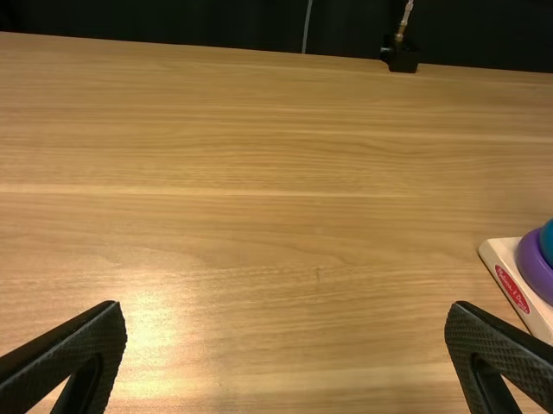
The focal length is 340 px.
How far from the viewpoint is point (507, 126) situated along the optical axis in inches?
18.00

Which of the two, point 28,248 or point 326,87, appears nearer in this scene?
point 28,248

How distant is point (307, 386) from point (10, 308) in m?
0.190

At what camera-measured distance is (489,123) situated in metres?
0.456

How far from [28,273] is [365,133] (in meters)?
0.351

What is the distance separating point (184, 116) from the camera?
15.44 inches

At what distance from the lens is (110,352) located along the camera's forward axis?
0.074 meters

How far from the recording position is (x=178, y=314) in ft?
0.719

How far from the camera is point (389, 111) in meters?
0.451

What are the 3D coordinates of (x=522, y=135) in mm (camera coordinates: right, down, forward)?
(320, -92, 441)

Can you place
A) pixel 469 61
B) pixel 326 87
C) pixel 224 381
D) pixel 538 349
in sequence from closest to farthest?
pixel 538 349 < pixel 224 381 < pixel 326 87 < pixel 469 61

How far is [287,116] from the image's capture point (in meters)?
0.413

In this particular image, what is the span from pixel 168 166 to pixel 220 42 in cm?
32.8

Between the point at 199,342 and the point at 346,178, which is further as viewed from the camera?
the point at 346,178

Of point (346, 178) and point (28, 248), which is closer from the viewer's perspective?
point (28, 248)

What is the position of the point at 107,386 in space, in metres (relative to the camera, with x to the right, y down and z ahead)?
(-0.038, 0.040, 0.073)

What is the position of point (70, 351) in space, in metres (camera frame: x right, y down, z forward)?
(-0.040, 0.028, 0.063)

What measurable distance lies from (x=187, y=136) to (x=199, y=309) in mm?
205

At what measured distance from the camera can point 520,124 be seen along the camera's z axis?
0.466 metres

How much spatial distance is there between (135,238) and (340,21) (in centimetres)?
48.7

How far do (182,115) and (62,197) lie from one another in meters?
0.164

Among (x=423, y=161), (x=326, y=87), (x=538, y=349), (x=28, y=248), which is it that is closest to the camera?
(x=538, y=349)

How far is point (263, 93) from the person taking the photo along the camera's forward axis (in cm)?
45.2
